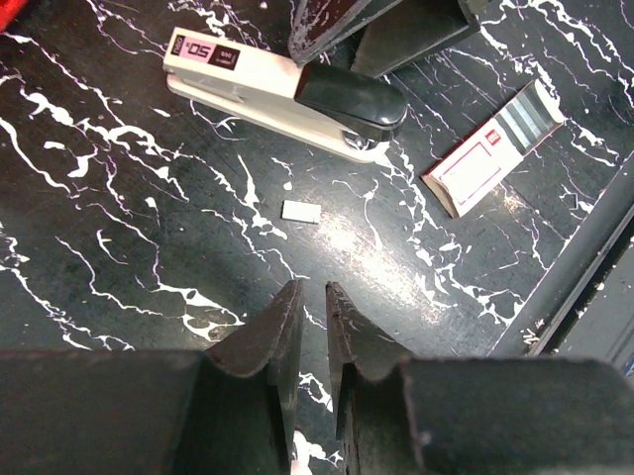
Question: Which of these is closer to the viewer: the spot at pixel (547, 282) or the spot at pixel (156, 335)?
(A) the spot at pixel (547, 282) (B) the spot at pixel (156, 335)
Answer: B

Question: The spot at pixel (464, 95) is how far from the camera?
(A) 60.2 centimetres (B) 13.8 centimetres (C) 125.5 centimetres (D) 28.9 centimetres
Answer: D

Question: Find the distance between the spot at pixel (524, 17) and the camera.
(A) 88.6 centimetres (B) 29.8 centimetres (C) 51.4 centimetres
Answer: B

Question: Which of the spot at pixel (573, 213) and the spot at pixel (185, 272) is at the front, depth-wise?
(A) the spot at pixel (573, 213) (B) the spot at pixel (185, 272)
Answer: B

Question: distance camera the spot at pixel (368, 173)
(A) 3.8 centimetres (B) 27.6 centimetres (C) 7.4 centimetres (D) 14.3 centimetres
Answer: B

